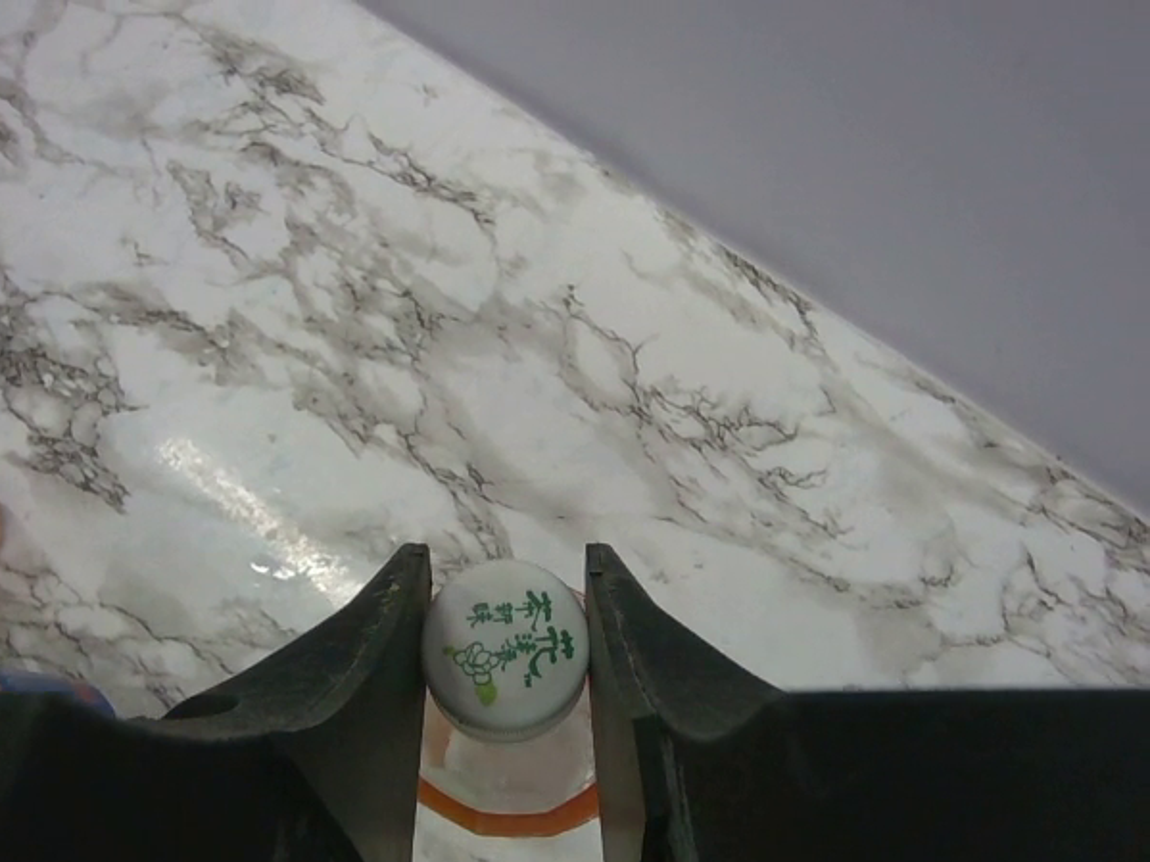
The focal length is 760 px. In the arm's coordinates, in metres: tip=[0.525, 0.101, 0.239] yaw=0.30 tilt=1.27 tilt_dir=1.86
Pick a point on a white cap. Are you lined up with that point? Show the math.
White cap: at (503, 647)
Spot straight below the gripper: (510, 564)
Gap right in the image ≈ -0.001 m
Gap up in the image ≈ -0.020 m
Image right, in the arm's axes = (cos(yaw), sin(yaw)) = (cos(0.30), sin(0.30)) = (0.955, 0.296)
Image up, in the arm's axes = (-sin(yaw), cos(yaw)) = (-0.296, 0.955)
Move = gap right × image right + gap up × image up = -0.001 × (0.955, 0.296) + (-0.020) × (-0.296, 0.955) = (0.005, -0.019) m
Goal = tip + move = (0.525, 0.101) + (0.005, -0.019) = (0.530, 0.082) m
Length of the move = √(0.005² + (-0.019)²) = 0.01965 m
Lined up (within 0.02 m)? 0.01965 < 0.02, so yes
